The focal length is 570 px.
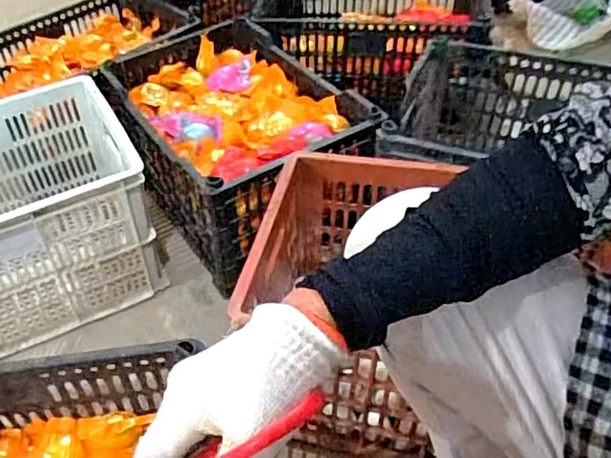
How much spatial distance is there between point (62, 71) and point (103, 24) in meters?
0.231

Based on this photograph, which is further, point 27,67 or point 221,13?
point 221,13

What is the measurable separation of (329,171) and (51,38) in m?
0.781

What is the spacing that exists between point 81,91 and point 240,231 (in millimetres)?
384

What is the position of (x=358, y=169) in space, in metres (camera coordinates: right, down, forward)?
(0.068, -0.080, 0.807)

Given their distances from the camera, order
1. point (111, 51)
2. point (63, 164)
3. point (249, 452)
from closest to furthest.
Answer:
point (249, 452), point (63, 164), point (111, 51)

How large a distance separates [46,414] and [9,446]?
0.169 ft

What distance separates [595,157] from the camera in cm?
34.5

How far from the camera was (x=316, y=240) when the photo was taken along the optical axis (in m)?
0.907

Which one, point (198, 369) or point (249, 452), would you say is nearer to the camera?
point (249, 452)

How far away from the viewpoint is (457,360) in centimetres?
40.7

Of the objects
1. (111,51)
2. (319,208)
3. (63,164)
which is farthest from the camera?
(111,51)

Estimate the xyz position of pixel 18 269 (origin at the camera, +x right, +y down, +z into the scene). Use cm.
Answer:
(-41.5, 5.8, 77.7)

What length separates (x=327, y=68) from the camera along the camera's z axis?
3.945 ft

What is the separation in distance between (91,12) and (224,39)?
40.7cm

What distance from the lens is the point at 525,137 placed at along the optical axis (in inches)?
14.53

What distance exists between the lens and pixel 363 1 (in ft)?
4.386

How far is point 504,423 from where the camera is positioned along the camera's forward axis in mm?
409

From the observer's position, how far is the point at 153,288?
937mm

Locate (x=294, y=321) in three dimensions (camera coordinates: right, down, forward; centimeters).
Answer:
(-0.7, 5.3, 32.6)

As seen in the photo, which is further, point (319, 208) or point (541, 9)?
point (541, 9)

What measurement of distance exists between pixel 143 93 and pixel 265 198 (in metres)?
0.353

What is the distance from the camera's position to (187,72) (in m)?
1.076
